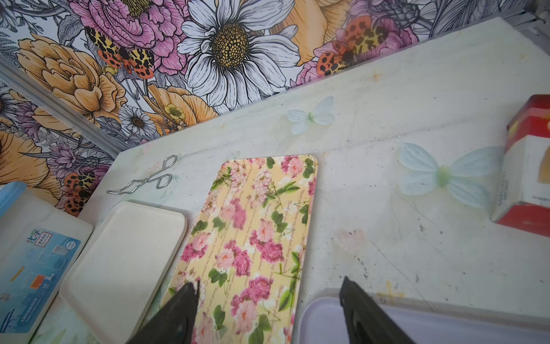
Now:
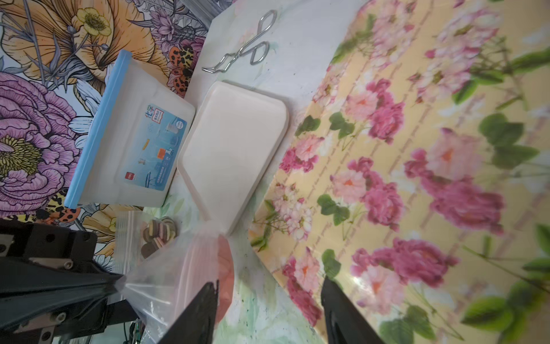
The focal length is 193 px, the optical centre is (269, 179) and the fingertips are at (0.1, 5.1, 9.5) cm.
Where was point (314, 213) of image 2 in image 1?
[207, 285]
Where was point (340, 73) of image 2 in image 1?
[216, 195]
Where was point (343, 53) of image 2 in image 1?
[216, 184]
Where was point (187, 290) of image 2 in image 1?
out of view
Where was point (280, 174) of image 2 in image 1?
[181, 264]
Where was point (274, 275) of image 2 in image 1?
out of view
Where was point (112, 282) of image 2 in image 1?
out of view
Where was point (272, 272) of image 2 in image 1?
out of view
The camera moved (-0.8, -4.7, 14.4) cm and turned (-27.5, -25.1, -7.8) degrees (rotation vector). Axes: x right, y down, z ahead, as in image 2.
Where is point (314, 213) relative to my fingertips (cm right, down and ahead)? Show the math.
In image 1: (207, 285)
Lens distortion: small, but non-square pixels can throw off triangulation
Estimated depth ~ 20.6 cm
Right of the camera ~ 4.8 cm
Down from the camera ~ 3.4 cm
From the fingertips = (right, down, depth) - fingertips = (4.8, 3.4, 20.6) - (0.1, 5.1, 9.5) = (4.7, -1.7, 11.1) cm
Between the fingers? no
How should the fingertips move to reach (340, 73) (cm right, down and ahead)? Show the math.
In image 1: (216, 195)
Lens distortion: small
Without the rotation = (216, 195) rotated by (27.5, 25.1, 7.8) degrees = (308, 95)
Shift in x = 308 - 340 = -32 px
Pixels from centre = 308 - 269 = 39 px
Depth = (focal length * move right - pixels from centre * move ahead) / shift = (193 * (-0.8) - 39 * 14.4) / (-32) = (-154.4 - 561.6) / (-32) = -716 / (-32) = 22.4 cm
Right of the camera ~ 8.2 cm
Down from the camera ~ -11.6 cm
From the fingertips = (right, down, depth) - fingertips = (8.2, -11.6, 22.4) - (0.1, 5.1, 9.5) = (8.1, -16.7, 12.9) cm
Between the fingers? no
